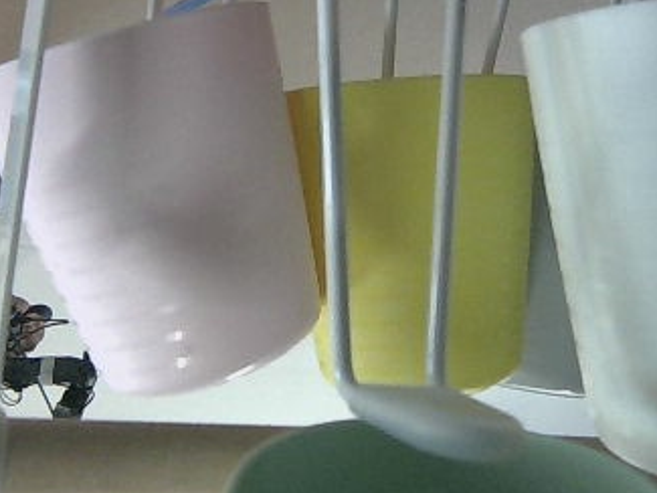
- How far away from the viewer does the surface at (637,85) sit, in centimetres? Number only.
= 14.9
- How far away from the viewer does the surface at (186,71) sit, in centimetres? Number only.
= 20.0
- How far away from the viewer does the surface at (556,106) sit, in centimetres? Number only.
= 16.5
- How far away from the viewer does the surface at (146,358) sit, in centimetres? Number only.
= 21.6
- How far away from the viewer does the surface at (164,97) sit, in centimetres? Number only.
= 19.8
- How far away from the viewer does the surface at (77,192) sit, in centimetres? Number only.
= 20.2
